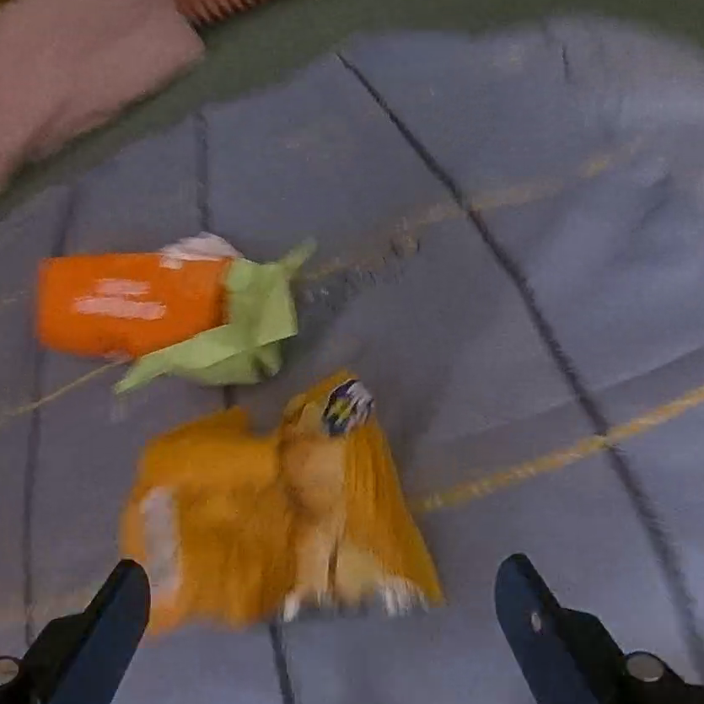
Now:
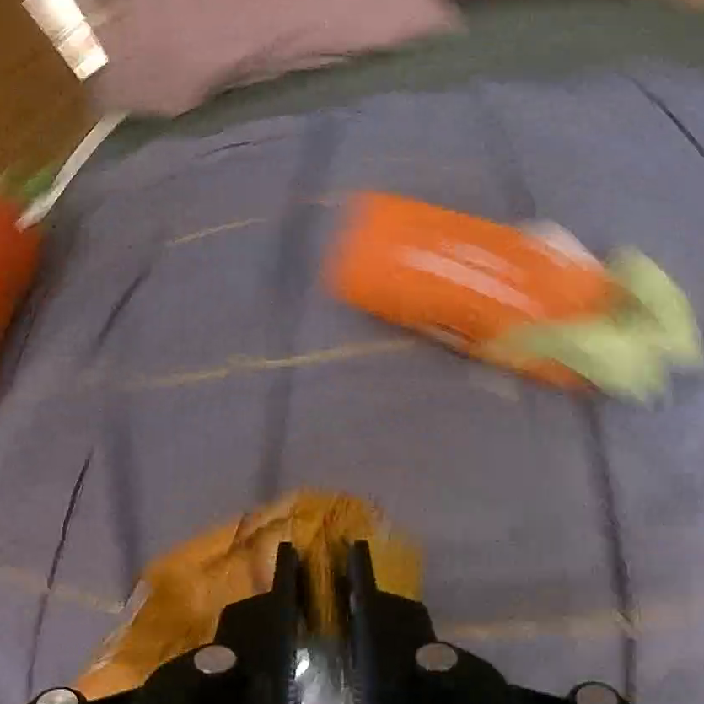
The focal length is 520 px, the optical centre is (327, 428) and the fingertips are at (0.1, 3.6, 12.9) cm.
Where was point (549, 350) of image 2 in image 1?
[175, 352]
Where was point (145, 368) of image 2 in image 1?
out of view
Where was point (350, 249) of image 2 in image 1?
[40, 310]
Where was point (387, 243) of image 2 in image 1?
[60, 298]
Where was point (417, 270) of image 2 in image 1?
[83, 313]
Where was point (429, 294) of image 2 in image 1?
[94, 330]
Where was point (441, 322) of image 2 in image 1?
[108, 349]
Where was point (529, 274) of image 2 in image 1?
[167, 289]
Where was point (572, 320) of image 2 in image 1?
[196, 320]
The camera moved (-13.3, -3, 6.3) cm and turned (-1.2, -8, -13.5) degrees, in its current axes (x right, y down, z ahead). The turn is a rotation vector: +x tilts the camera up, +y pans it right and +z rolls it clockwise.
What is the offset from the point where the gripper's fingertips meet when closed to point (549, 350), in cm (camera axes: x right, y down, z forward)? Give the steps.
Same point in image 1: (175, 352)
Lens distortion: too large to triangulate
Depth ≈ 22.4 cm
Right of the camera ≈ 10.3 cm
Down from the camera ≈ -3.6 cm
From the fingertips = (right, down, depth) - fingertips = (10.3, -3.6, 22.4) - (0.1, 3.6, 12.9) = (10.2, -7.2, 9.5) cm
Between the fingers? no
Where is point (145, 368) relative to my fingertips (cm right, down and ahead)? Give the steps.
Same point in image 1: out of view, so can't triangulate
Depth ≈ 34.9 cm
Right of the camera ≈ -12.8 cm
Down from the camera ≈ -4.3 cm
From the fingertips = (right, down, depth) - fingertips = (-12.8, -4.3, 34.9) - (0.1, 3.6, 12.9) = (-12.9, -7.9, 22.0) cm
Between the fingers? no
